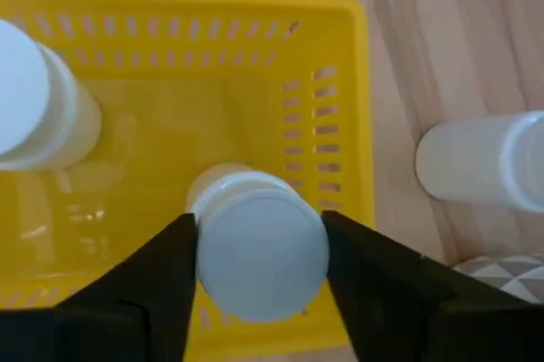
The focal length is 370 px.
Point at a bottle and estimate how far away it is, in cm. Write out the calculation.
Position in the image: (261, 244)
Endpoints: (250, 169), (270, 321)
Span in pixels = sqrt((270 - 250)^2 + (321 - 169)^2) = 153 px
Physical span ≈ 4.3 cm
Distance = focal length * physical span / span in pixels = 370 * 4.3 / 153 = 10.4 cm
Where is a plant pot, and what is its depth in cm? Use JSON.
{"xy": [525, 272], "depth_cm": 15.6}
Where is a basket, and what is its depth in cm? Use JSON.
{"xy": [334, 98], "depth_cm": 12.6}
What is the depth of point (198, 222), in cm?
10.2
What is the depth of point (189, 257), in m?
0.088
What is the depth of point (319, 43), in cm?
13.1
